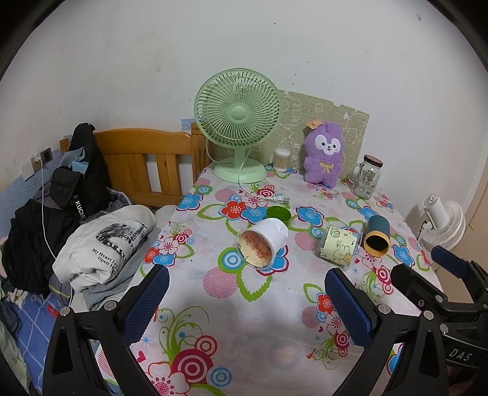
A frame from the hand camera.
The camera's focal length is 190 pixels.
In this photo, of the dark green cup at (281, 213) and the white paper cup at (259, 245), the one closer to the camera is the white paper cup.
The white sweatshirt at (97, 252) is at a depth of 353 mm.
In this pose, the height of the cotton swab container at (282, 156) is 75 mm.
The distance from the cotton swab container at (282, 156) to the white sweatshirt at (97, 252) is 635 mm.
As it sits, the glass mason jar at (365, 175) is 140 mm tall.
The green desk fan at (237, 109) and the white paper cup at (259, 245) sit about 306 mm from each other.
